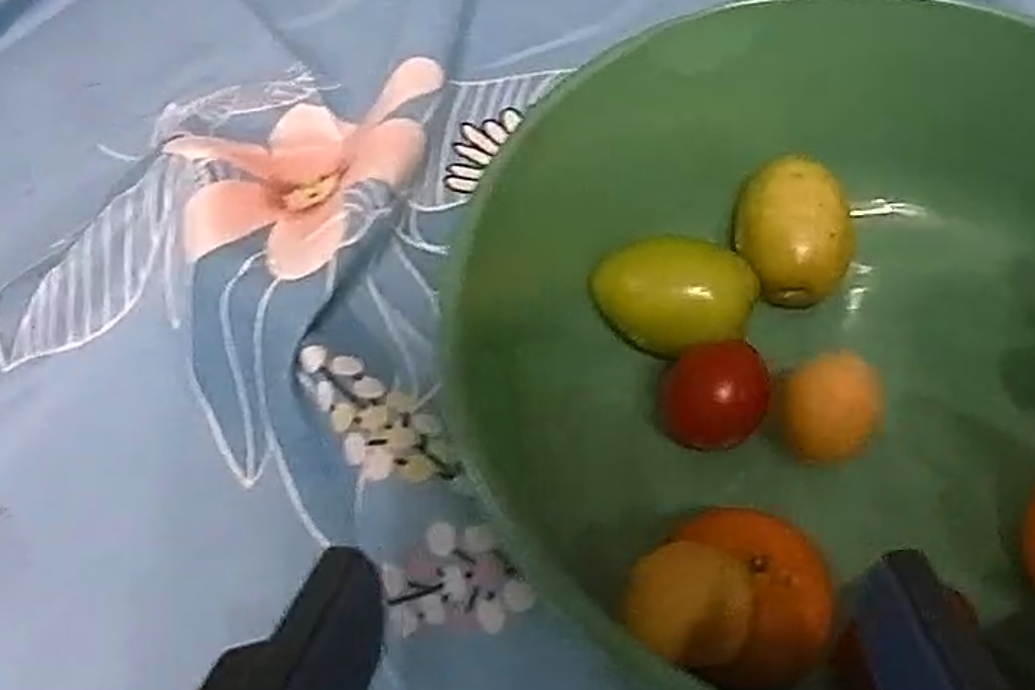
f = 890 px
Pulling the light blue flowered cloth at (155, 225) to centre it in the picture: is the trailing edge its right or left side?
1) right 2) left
2
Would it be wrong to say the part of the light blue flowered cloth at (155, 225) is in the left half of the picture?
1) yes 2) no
2
